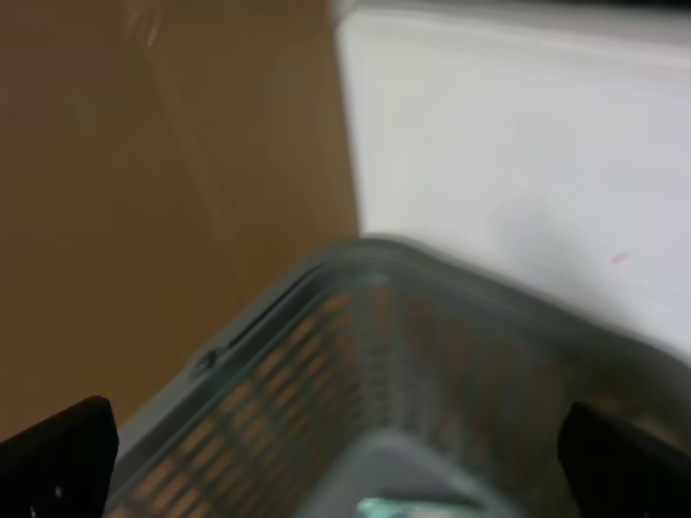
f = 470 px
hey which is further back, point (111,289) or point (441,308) Point (111,289)
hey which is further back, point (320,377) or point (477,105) Point (477,105)
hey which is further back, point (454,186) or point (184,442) Point (454,186)
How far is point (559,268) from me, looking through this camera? 53.9 centimetres
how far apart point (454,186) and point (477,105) 11.4 centimetres
